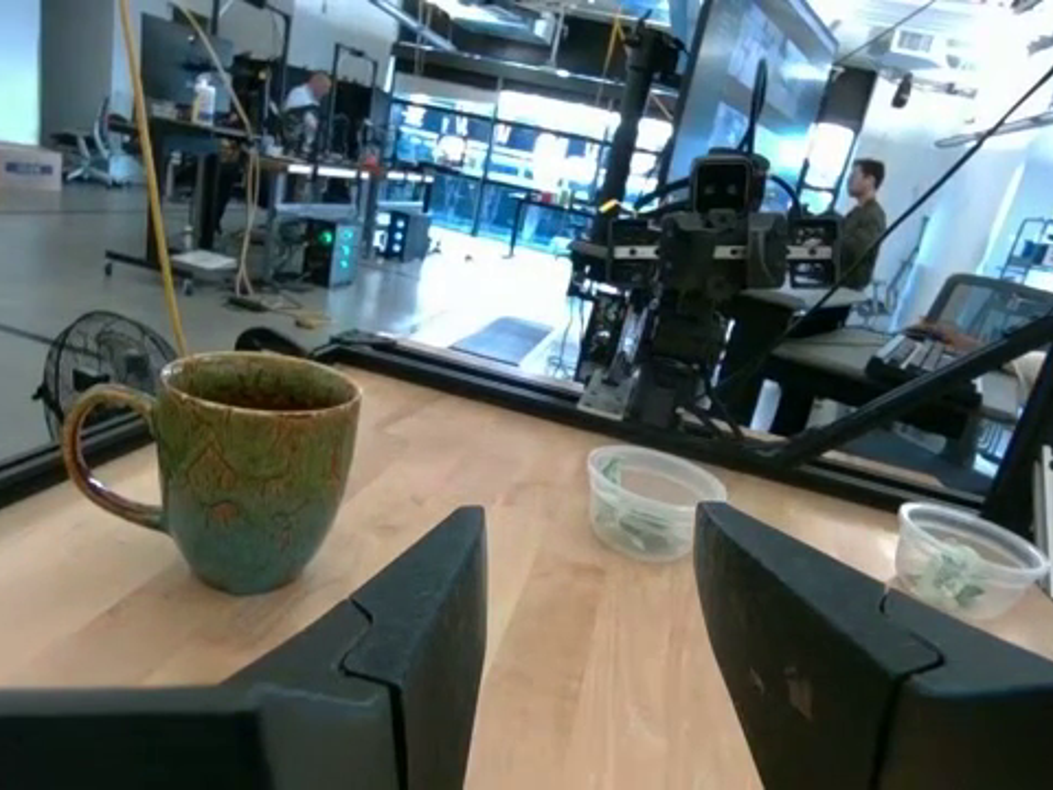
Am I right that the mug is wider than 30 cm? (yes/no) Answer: No
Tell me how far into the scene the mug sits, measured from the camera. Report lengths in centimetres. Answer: About 34.2 cm
